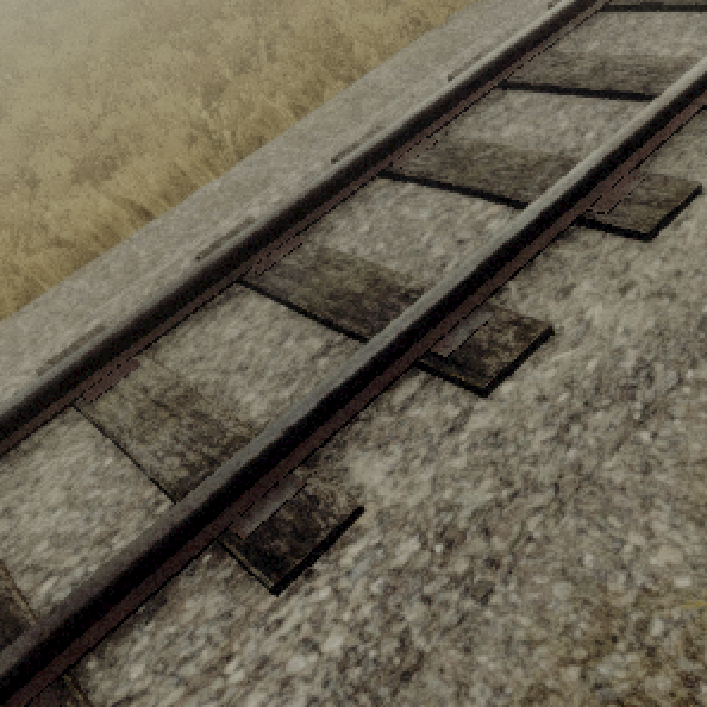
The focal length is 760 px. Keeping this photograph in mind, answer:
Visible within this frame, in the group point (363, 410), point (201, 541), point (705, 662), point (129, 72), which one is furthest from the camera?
point (129, 72)

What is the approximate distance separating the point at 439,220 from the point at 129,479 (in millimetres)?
2281

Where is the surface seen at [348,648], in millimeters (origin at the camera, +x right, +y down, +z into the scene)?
(-17, 1063, 2651)

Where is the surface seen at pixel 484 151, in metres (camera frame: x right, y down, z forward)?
(0.82, -1.25, 4.88)

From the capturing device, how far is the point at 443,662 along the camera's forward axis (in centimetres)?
260

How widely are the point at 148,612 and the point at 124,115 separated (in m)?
6.49

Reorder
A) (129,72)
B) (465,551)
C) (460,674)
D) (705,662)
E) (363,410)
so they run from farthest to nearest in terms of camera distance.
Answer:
(129,72)
(363,410)
(465,551)
(460,674)
(705,662)

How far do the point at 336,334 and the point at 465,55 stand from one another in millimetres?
3389

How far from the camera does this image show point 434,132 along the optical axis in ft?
17.3

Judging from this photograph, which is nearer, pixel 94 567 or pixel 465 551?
pixel 465 551

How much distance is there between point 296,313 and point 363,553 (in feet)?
5.70

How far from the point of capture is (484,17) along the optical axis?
285 inches

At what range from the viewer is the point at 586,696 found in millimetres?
2360

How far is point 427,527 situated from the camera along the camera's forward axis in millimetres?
2911

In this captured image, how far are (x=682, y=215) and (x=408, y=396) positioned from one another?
169 centimetres

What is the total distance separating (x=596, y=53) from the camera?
5.43 m

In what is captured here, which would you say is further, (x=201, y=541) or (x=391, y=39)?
(x=391, y=39)

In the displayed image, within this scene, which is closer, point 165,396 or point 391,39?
point 165,396

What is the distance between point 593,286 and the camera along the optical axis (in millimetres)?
3648

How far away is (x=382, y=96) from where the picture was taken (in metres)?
6.60

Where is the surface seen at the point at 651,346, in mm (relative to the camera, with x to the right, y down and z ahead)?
(1304, -20, 3328)

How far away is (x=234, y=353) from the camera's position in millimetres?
4165

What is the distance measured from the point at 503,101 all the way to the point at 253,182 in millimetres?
1992
